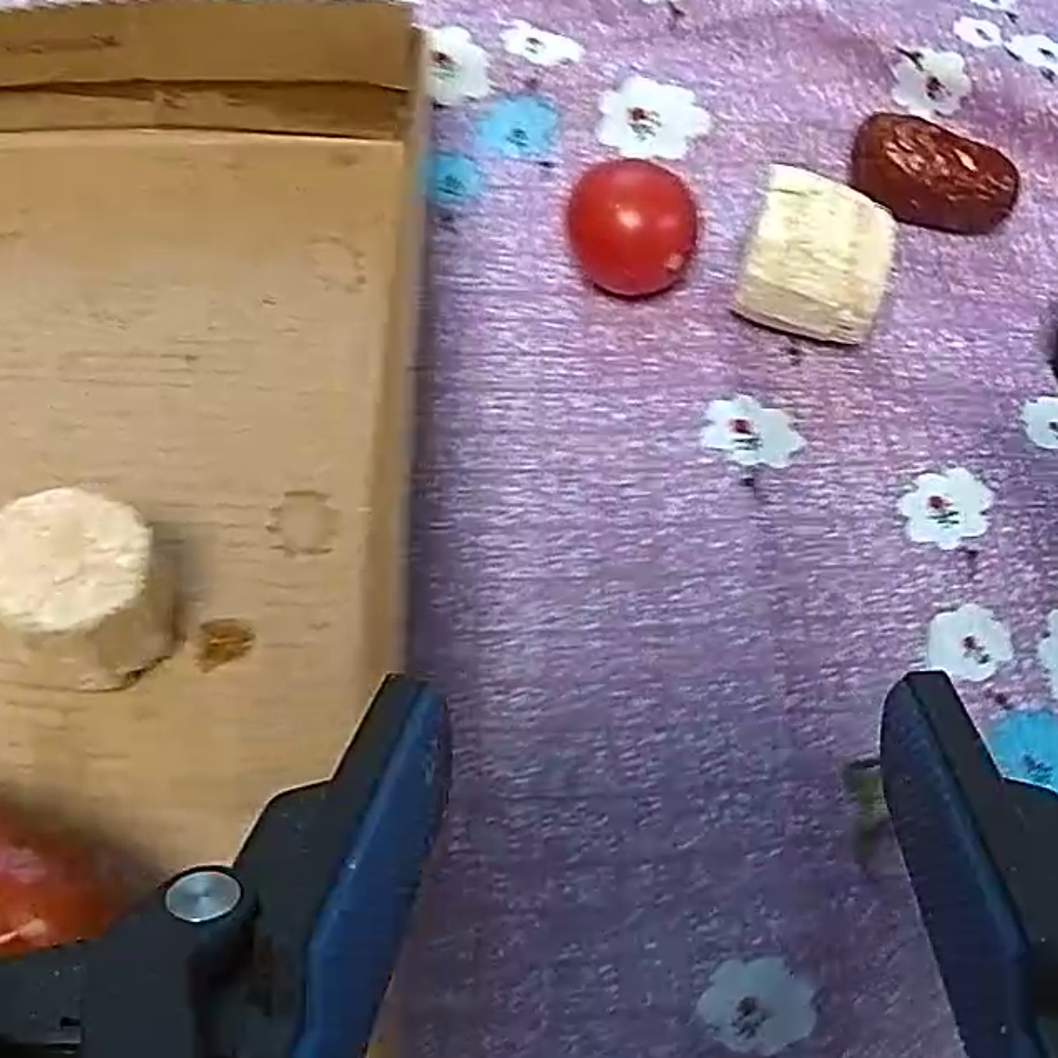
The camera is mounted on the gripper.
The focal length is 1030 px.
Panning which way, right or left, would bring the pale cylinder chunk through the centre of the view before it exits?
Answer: right
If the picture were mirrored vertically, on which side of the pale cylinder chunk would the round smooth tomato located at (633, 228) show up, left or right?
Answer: left
